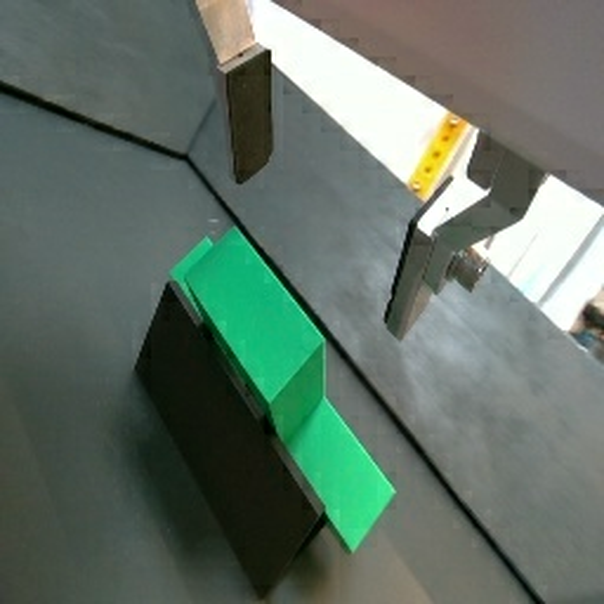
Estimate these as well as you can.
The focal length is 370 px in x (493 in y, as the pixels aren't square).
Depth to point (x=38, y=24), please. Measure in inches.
About 14.0 in.
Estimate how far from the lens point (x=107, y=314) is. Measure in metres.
It's about 0.232 m away.
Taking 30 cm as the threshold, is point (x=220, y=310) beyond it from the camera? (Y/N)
N
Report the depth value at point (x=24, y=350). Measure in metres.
Looks like 0.181 m.
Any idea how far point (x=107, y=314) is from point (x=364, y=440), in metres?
roughly 0.215 m
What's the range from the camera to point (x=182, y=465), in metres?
0.193 m.
